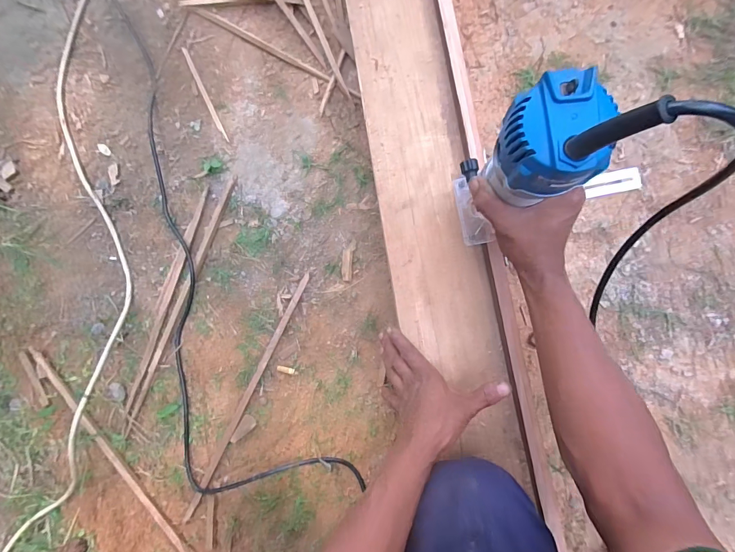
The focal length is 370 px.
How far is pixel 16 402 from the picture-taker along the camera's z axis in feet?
2.127

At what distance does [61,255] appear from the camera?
67.1 cm

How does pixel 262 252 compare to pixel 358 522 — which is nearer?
pixel 358 522

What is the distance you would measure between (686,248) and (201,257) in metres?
0.759

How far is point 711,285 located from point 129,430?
0.929 meters

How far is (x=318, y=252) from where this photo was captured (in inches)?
24.28

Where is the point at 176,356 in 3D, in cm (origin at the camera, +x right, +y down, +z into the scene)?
(-32.1, 13.6, 62.8)

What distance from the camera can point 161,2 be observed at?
677mm

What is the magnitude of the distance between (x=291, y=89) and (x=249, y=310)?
0.385 m

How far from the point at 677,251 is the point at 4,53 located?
124.9cm

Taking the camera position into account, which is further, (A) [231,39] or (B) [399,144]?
(A) [231,39]

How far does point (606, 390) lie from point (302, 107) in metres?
0.590

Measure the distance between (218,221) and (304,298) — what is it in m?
0.204

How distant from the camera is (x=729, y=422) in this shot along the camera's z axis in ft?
1.704

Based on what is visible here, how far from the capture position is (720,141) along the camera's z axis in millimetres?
543

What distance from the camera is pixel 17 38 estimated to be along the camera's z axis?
0.728 m

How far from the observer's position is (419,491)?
0.386 m

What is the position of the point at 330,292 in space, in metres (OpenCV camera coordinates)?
(-0.060, 0.027, 0.611)

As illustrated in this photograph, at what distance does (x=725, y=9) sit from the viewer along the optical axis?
55.9cm

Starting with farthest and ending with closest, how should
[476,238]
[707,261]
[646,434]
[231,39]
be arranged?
[231,39], [707,261], [476,238], [646,434]

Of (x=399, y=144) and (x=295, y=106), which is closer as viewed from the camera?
(x=399, y=144)

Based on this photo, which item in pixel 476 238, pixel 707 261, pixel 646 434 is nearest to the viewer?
pixel 646 434

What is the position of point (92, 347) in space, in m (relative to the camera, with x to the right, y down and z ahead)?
(-0.479, 0.124, 0.650)
